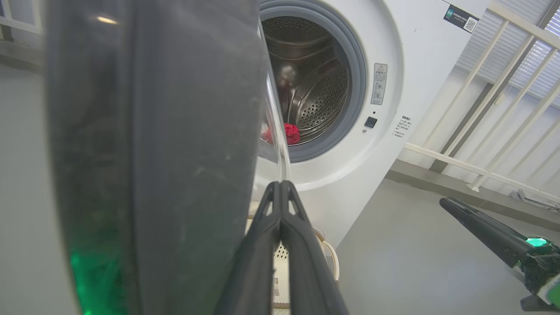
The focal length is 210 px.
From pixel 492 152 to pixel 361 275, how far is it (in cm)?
135.2

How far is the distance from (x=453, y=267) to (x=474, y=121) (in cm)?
91.0

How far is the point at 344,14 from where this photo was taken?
377mm

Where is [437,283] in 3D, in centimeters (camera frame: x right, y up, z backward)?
(61.2, -45.0, -80.3)

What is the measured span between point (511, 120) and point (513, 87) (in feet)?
0.680

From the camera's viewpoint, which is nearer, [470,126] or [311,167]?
[311,167]

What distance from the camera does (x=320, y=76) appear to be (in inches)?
30.21

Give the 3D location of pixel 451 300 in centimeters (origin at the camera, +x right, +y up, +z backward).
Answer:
(63.1, -48.6, -75.0)

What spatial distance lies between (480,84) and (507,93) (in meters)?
0.167

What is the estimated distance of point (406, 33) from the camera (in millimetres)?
368

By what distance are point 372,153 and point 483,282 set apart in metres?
0.969

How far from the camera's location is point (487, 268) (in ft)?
3.237

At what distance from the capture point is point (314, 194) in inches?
22.30

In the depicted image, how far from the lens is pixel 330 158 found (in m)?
0.524

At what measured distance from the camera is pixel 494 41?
986 millimetres

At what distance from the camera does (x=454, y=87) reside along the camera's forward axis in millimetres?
1193

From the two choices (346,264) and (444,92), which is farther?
(444,92)

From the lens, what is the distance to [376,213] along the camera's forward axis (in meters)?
1.049

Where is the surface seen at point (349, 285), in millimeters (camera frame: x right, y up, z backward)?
(219, -368, -660)

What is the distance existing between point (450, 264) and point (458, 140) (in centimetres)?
81.7

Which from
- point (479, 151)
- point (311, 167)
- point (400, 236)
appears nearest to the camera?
point (311, 167)

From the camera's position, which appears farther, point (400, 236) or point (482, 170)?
point (482, 170)

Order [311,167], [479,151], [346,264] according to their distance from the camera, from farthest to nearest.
[479,151], [346,264], [311,167]
